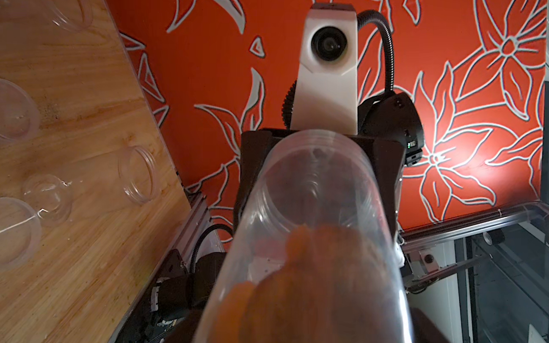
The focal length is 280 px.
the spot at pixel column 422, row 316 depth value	8.3 centimetres.
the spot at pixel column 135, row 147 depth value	56.1 centimetres.
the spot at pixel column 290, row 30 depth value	64.5 centimetres.
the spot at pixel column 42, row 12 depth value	42.2 centimetres.
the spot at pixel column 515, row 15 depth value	59.3 centimetres.
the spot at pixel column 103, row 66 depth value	52.1 centimetres.
